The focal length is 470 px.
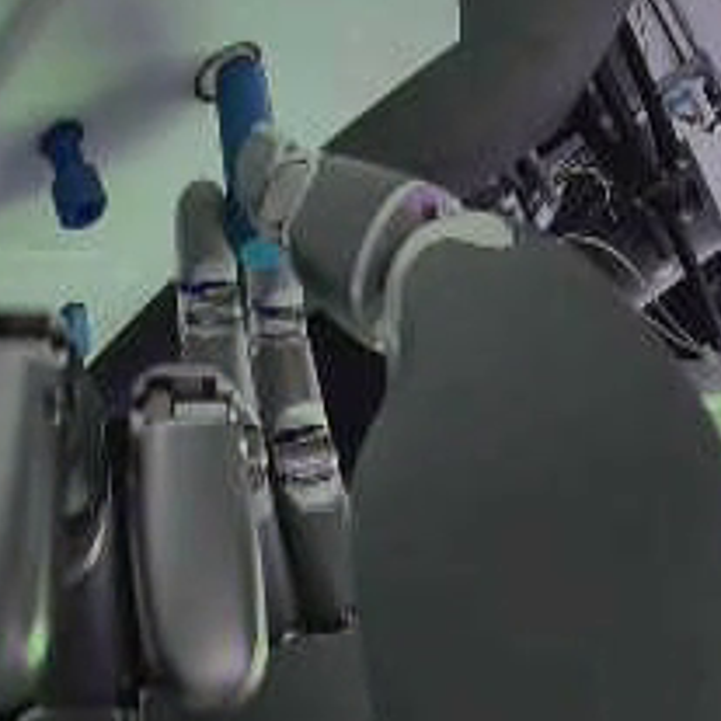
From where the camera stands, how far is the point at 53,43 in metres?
0.081

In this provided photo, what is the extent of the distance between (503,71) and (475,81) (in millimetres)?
30

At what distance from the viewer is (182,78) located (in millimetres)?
120

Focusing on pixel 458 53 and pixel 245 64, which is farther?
pixel 458 53

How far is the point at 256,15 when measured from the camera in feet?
0.396

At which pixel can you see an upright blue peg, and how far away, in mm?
[235, 95], 120 mm

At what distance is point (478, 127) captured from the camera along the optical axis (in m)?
0.371

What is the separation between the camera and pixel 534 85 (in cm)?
35.6

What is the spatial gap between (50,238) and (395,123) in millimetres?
194

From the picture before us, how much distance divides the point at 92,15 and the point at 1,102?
27mm

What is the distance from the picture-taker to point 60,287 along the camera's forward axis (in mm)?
175

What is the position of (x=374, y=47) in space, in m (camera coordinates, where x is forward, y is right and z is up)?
(0.177, 0.005, 0.103)

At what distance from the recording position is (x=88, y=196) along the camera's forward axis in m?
0.104

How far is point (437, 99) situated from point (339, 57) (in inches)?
4.65

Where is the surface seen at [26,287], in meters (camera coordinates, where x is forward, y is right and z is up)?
(0.155, -0.129, 0.022)

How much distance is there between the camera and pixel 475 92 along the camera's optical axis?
0.970 ft
